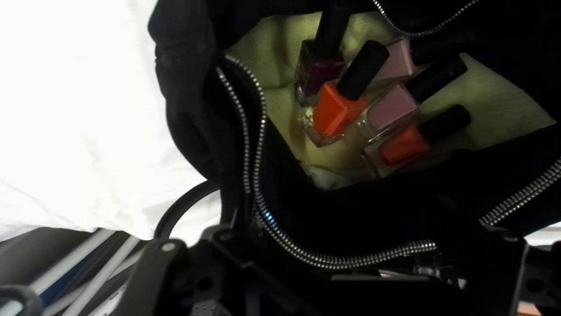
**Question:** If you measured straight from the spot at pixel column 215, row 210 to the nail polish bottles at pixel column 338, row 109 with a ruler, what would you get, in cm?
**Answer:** approximately 19 centimeters

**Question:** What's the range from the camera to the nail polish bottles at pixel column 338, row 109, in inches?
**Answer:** approximately 9 inches

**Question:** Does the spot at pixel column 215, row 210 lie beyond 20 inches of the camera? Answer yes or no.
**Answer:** no

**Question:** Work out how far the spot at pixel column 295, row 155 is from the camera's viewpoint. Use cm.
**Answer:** approximately 26 centimeters

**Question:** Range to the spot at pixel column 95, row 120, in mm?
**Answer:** approximately 343 millimeters

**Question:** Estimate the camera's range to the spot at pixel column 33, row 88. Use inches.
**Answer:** approximately 13 inches

